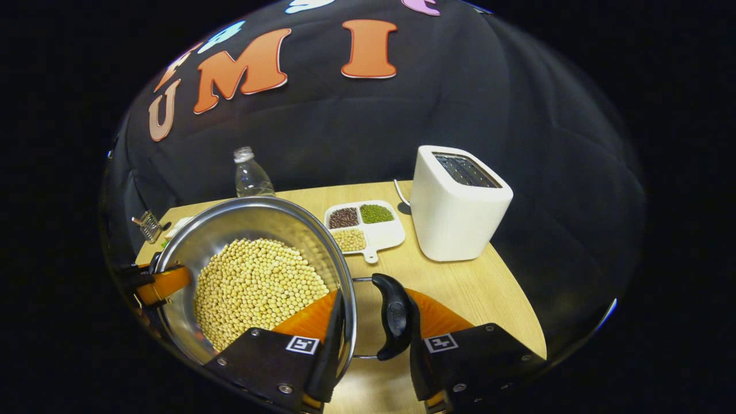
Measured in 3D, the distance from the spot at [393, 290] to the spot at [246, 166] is 27.6 centimetres.
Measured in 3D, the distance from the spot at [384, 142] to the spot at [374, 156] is 6.6 centimetres.
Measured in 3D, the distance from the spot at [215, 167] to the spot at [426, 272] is 76.6 centimetres.
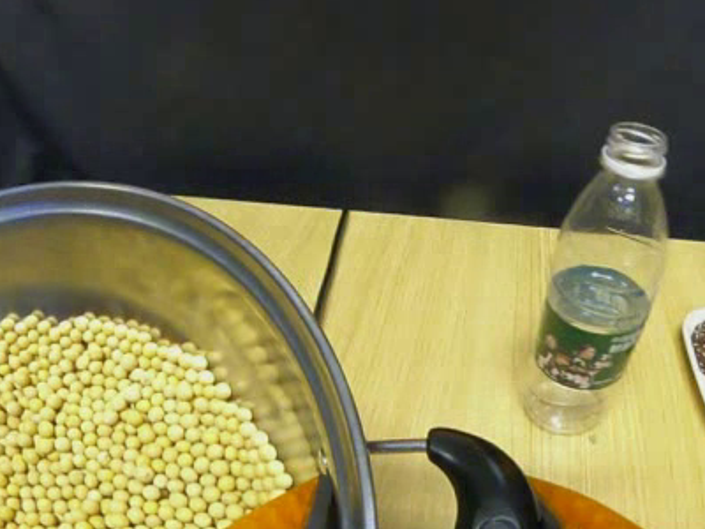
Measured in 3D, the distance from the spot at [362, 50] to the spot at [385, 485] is 46.8 centimetres.
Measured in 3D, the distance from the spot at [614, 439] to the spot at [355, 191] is 45.2 centimetres.
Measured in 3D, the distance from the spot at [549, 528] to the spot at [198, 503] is 12.5 centimetres.
